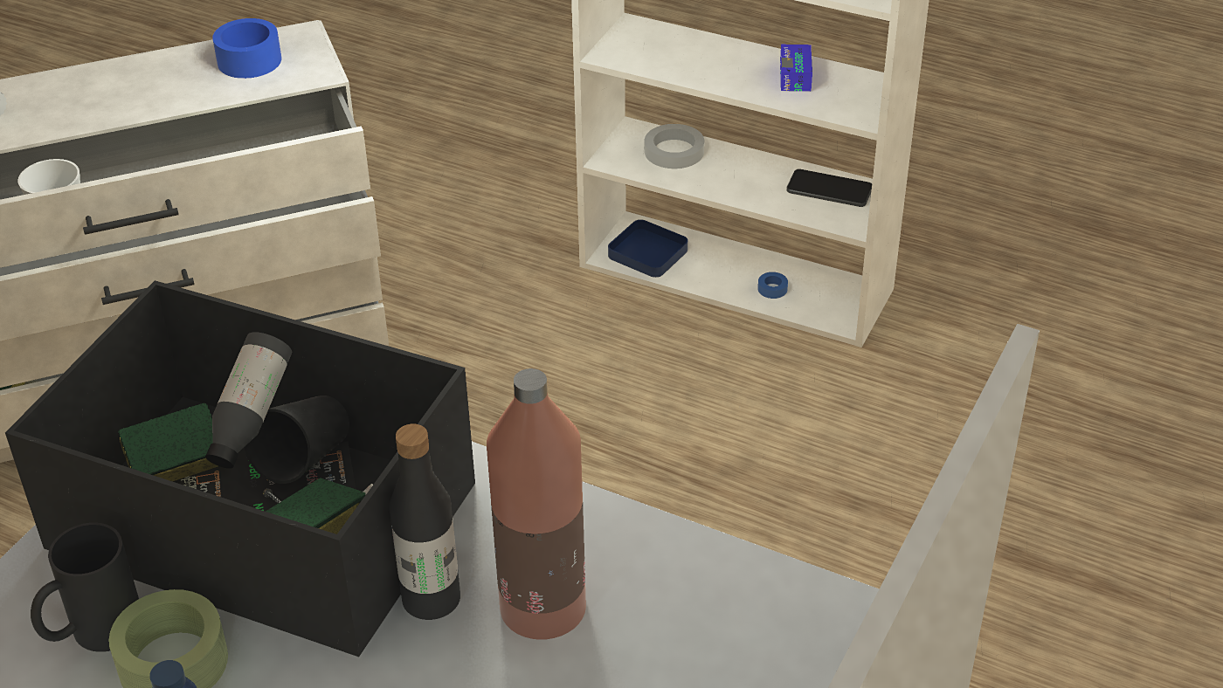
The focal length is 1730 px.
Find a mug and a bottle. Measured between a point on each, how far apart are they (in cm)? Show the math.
Mug: at (87, 591), depth ~ 166.9 cm
Bottle: at (537, 512), depth ~ 161.4 cm
Offset in the image plane ~ 44.3 cm
Depth offset = 166.9 - 161.4 = 5.5 cm
Distance = sqrt(offset in the image plane**2 + depth offset**2) = sqrt(44.3**2 + 5.5**2) = 44.6 cm
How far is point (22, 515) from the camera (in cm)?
282.7
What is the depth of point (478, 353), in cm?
311.7
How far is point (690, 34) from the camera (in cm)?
306.2
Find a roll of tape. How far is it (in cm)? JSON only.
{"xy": [162, 622], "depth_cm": 173.1}
